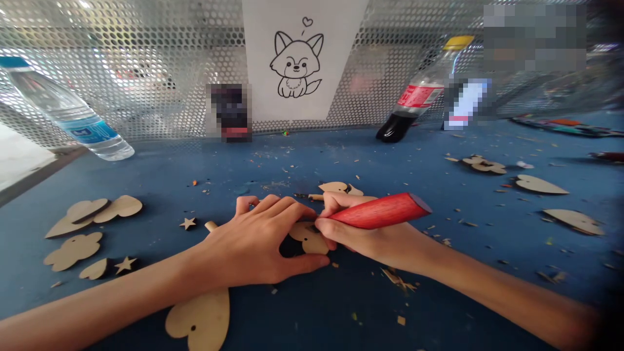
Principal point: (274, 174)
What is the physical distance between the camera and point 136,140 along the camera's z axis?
437 millimetres

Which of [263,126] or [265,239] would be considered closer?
[265,239]

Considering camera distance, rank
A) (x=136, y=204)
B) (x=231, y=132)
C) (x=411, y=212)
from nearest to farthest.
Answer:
(x=411, y=212), (x=136, y=204), (x=231, y=132)

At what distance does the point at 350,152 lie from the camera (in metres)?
0.378

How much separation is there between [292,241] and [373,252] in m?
0.090

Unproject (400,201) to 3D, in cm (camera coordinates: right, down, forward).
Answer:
(9.6, 2.7, 11.8)

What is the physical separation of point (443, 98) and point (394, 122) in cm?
31.1

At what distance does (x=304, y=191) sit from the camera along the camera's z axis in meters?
0.268

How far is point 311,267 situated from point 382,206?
110mm

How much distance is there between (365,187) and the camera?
0.914 ft

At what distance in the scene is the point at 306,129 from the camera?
47.1 centimetres

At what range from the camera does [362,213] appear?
137 mm

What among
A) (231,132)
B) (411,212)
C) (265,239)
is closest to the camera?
(411,212)

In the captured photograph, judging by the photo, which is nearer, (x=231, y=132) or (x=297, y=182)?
(x=297, y=182)

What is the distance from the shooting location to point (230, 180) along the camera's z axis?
0.299m

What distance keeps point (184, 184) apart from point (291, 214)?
0.224m

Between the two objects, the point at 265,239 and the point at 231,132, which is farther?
the point at 231,132

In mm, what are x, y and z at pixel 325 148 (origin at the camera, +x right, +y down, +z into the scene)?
(129, -89, 393)

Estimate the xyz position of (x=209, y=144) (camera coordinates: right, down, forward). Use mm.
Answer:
(-174, -110, 419)

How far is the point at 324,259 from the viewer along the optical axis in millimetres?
169

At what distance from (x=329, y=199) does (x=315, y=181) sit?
11.6 cm

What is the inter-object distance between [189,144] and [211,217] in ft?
1.013

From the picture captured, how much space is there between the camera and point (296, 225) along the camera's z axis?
0.691ft
